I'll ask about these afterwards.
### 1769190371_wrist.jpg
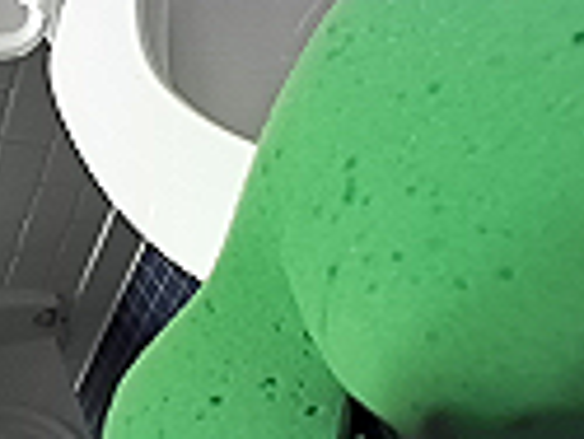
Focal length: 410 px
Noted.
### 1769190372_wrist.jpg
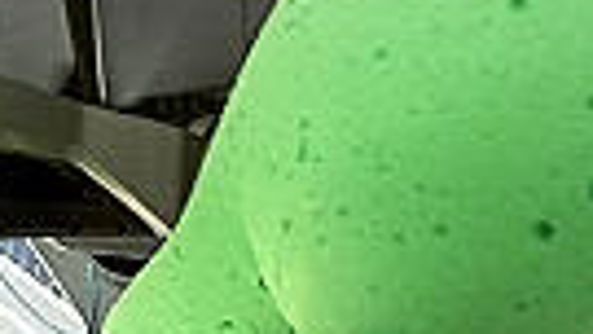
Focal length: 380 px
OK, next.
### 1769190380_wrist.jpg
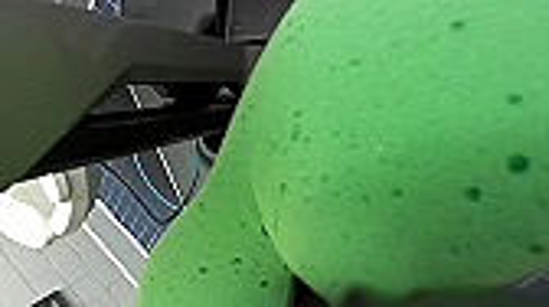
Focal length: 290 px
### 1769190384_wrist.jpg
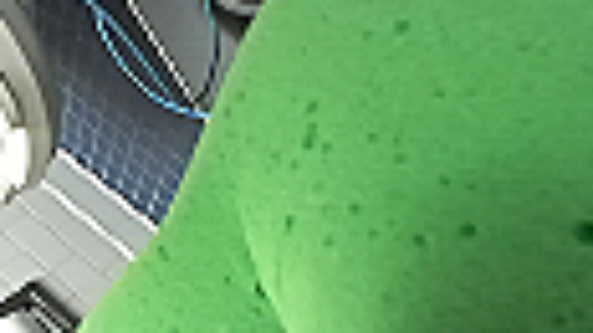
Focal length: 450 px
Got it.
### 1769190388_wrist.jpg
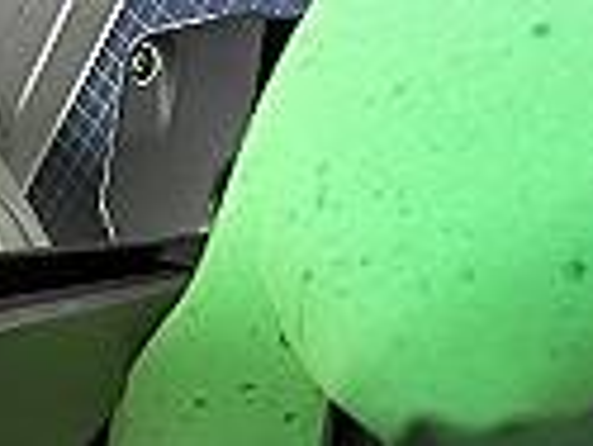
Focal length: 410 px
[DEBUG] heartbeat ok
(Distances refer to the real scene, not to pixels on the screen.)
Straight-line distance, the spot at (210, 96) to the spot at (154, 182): 136 millimeters.
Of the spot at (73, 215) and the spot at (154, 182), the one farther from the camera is the spot at (73, 215).
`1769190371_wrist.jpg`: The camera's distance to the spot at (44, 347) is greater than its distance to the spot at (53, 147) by 189 millimeters.
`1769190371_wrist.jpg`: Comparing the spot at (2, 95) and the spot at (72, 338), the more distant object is the spot at (72, 338).
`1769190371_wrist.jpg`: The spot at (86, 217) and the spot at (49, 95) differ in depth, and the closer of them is the spot at (49, 95).
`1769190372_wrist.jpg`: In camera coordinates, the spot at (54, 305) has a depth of 1034 millimeters.
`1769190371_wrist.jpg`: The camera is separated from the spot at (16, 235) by 775 millimeters.
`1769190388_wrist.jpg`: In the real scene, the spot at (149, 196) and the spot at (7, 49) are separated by 641 millimeters, point to point.
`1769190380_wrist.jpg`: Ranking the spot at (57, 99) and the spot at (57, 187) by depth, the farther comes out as the spot at (57, 187).
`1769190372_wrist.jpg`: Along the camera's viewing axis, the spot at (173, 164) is 298 millimeters out.
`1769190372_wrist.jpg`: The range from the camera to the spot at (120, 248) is 318 millimeters.
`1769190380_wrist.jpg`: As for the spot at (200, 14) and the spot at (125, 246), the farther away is the spot at (125, 246).
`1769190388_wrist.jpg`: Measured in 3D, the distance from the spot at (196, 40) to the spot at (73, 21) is 607 millimeters.
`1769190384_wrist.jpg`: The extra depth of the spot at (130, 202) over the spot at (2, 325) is 300 millimeters.
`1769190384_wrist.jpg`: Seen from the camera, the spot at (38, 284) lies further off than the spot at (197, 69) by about 453 millimeters.
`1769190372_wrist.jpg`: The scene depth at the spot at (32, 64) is 395 millimeters.
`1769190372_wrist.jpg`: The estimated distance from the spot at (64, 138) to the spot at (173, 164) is 81 millimeters.
